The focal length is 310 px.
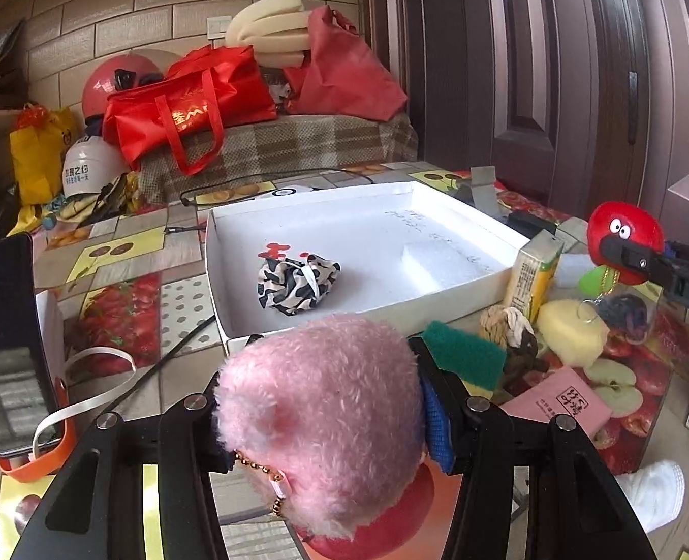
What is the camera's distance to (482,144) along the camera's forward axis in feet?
2.730

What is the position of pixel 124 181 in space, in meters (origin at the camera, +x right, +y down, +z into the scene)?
(-0.557, -0.247, 0.622)

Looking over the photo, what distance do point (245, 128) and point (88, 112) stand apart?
1.469ft

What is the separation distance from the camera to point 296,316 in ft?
0.810

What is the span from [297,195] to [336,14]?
0.712 metres

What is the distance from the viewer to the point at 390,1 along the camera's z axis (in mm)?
672

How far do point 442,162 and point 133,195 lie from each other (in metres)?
0.865

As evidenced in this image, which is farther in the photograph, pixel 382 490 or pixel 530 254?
pixel 530 254

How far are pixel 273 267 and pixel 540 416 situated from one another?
0.665ft

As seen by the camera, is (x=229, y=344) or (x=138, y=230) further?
(x=138, y=230)

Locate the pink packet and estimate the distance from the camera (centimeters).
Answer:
[563,404], 13.1 centimeters

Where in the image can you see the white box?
[446,287]

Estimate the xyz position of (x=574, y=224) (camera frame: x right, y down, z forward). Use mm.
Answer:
(372, -85, 399)

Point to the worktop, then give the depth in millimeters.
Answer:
[126,252], 368 millimeters

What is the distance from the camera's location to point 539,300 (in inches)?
8.34

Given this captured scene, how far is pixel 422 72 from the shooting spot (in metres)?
0.733

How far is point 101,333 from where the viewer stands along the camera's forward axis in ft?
0.735

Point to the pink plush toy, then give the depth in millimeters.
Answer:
(324, 409), 73 millimeters

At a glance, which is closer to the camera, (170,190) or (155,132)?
(155,132)

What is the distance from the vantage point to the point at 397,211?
0.446m

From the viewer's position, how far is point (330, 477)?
2.62 inches
